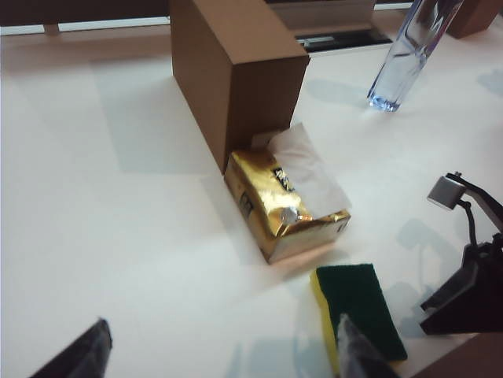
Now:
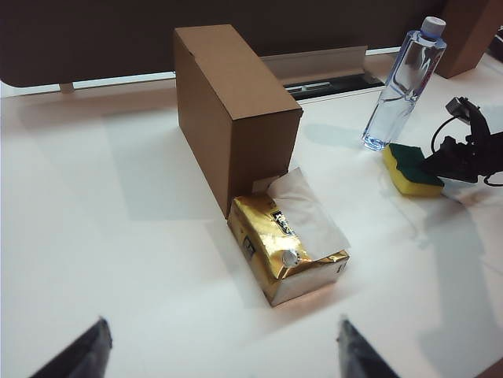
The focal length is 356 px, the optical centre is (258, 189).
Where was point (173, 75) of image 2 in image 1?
[167, 20]
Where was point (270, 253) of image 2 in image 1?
[269, 211]
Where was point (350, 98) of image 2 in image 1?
[355, 54]
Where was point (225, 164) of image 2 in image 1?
[224, 115]
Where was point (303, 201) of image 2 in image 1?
[305, 158]
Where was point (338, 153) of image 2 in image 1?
[341, 111]
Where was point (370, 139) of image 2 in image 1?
[376, 98]
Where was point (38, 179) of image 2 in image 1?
[22, 127]
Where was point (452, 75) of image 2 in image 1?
[463, 35]
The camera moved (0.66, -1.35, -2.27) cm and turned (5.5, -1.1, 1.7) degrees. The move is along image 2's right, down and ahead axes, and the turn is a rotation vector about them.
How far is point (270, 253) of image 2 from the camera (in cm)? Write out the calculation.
Match in image 1: (269, 211)
Lens distortion: small
Without the rotation = (269, 211) rotated by (-5.5, 1.1, -1.7) degrees = (277, 245)
Parallax in y = 245 - 253 = -8 px, too small to triangulate
Depth: about 41.3 cm
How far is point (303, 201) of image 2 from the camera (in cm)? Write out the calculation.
Match in image 1: (305, 158)
Lens distortion: small
Without the rotation = (305, 158) rotated by (-5.5, 1.1, -1.7) degrees = (311, 191)
Parallax in y = 191 - 201 = -10 px
Pixels from centre = 191 - 189 = 2 px
Depth = (focal length * move down - pixels from centre * move ahead) / parallax = (356 * (-1.35) - 2 * (-2.27)) / (-10) = (-480.6 - (-4.54)) / (-10) = -476.06 / (-10) = 47.6 cm
